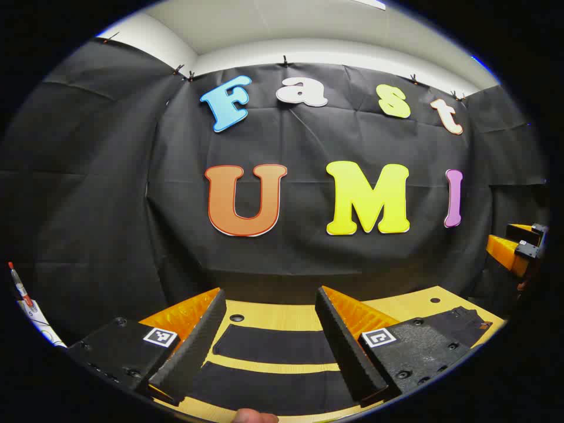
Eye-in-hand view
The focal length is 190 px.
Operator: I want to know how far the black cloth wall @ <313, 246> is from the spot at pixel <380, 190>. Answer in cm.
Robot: 34.5 cm
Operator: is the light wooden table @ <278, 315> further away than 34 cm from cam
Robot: Yes
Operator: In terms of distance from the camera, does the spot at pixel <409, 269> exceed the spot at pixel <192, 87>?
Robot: No
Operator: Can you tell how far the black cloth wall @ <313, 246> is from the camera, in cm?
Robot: 63.1 cm
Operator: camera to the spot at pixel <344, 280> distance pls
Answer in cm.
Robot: 63.0 cm
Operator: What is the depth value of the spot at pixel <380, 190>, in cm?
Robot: 62.6 cm
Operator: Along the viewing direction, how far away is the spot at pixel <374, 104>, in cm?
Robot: 65.2 cm
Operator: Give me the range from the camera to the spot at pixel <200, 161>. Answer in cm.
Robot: 71.0 cm
